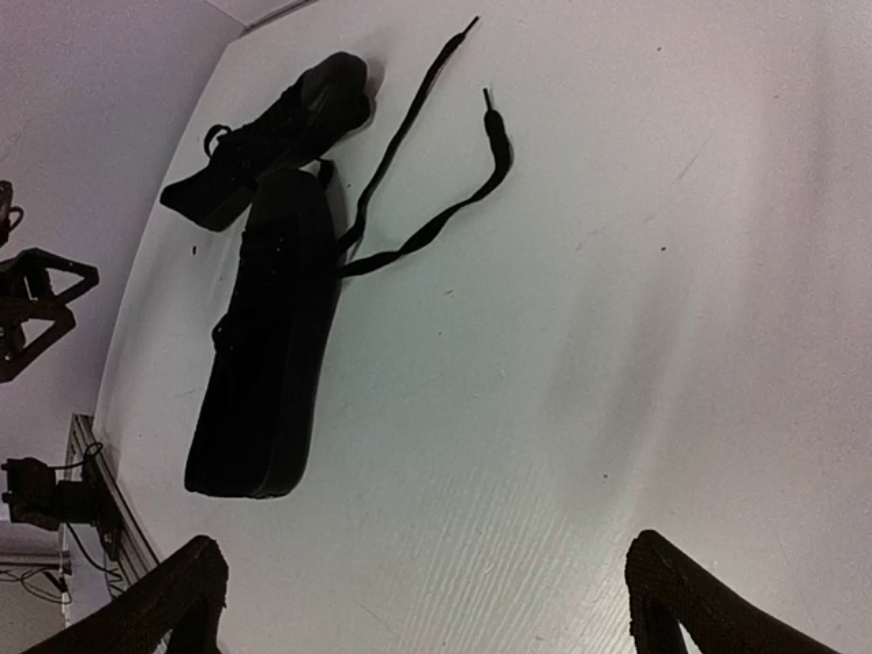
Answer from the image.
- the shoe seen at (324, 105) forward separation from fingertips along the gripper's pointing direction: 325 millimetres
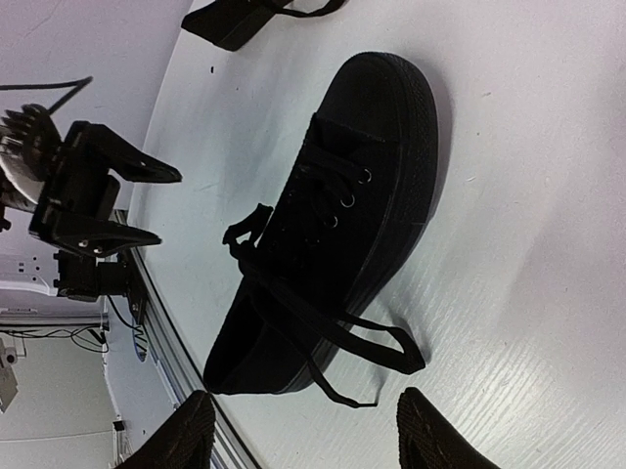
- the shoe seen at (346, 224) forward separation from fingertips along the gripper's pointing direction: 105 millimetres
